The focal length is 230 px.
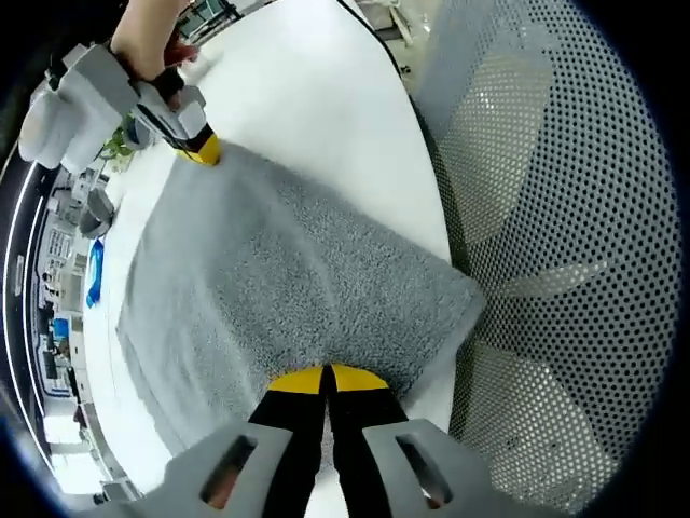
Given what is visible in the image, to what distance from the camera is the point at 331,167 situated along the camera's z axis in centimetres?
15.0

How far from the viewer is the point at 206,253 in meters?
0.165

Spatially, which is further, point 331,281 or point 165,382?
point 165,382

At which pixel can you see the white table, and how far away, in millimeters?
(325,97), 171 millimeters

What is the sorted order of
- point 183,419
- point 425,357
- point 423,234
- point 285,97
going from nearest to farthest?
point 425,357
point 423,234
point 183,419
point 285,97

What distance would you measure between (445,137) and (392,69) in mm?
105

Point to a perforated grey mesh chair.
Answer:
(550,216)

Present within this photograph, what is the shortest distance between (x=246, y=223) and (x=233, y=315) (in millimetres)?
67

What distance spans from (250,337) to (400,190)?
129 millimetres

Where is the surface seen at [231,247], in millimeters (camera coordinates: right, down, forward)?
(-78, -11, 157)

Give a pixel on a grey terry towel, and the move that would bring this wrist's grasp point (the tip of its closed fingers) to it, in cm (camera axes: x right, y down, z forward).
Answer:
(292, 281), offset (-2.3, -3.9, 0.9)

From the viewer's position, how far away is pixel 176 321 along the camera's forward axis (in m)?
0.161

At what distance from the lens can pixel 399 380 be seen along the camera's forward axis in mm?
100

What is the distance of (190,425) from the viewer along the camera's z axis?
0.449 feet

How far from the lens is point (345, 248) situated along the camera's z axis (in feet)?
0.417

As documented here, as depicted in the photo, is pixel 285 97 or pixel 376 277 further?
pixel 285 97

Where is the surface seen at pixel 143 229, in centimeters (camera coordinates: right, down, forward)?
(-27.0, -4.6, 23.2)

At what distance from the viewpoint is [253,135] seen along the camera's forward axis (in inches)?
7.54

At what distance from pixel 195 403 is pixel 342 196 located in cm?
19.9

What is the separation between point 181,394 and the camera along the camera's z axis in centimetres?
14.4
